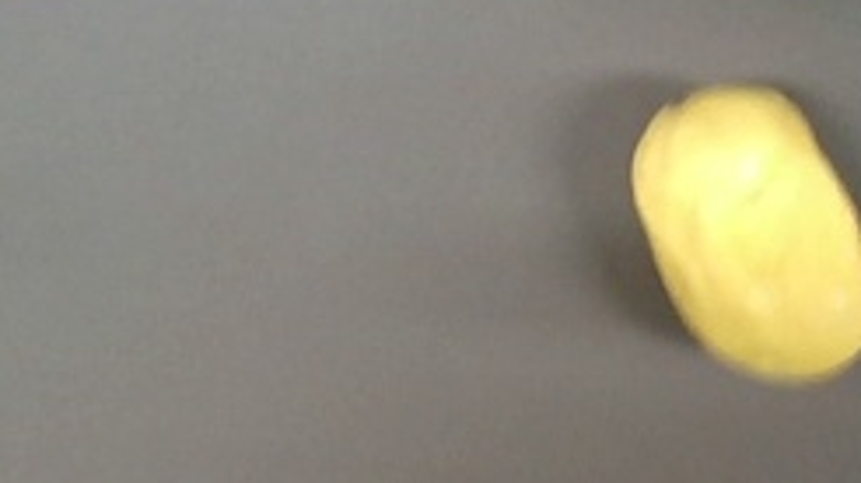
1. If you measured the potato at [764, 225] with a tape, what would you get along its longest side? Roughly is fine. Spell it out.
nine centimetres
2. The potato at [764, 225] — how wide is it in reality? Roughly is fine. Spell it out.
six centimetres
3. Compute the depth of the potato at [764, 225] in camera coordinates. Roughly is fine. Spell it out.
thirty-five centimetres
